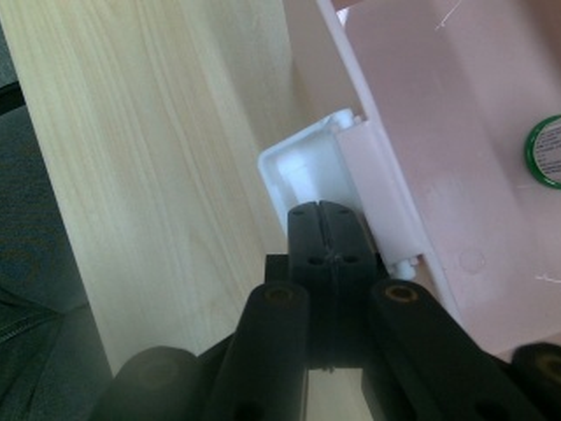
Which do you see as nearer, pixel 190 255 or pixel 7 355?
pixel 190 255

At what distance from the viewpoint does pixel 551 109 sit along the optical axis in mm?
200

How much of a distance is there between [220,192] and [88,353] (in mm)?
213

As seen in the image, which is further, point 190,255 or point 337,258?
point 190,255

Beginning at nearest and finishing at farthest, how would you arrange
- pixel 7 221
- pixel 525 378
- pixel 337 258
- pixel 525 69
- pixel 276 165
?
pixel 525 378 < pixel 337 258 < pixel 276 165 < pixel 525 69 < pixel 7 221

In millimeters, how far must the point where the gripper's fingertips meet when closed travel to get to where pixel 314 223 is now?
13

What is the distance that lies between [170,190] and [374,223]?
15.5 cm

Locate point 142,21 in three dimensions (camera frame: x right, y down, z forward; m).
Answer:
(-0.080, -0.110, 0.221)

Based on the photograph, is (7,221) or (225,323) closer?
(225,323)

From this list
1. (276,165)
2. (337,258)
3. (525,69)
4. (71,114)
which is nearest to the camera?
(337,258)

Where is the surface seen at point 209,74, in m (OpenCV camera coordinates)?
(-0.040, -0.077, 0.217)

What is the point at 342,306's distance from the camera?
0.08m

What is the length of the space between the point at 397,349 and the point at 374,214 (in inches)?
1.39

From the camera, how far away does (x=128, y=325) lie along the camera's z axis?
0.722ft

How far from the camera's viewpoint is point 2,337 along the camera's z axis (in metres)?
0.31

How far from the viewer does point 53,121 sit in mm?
225

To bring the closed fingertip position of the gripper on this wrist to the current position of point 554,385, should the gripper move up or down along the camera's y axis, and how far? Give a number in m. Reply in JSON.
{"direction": "down", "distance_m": 0.019}

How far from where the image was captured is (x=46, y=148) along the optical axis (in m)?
0.23

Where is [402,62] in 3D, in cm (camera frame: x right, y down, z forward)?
(6.7, -8.2, 20.8)

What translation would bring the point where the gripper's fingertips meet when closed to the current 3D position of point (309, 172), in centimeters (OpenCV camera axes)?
(-0.1, -1.9, 1.1)

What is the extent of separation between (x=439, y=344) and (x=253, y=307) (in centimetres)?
3.2

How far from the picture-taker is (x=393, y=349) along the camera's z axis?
0.06 meters

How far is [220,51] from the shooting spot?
217mm

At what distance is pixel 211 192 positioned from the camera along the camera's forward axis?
216 millimetres

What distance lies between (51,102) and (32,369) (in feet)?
0.74

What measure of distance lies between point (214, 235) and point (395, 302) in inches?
6.17

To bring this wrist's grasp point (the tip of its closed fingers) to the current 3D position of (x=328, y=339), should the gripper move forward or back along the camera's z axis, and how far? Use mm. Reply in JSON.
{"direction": "back", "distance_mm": 30}
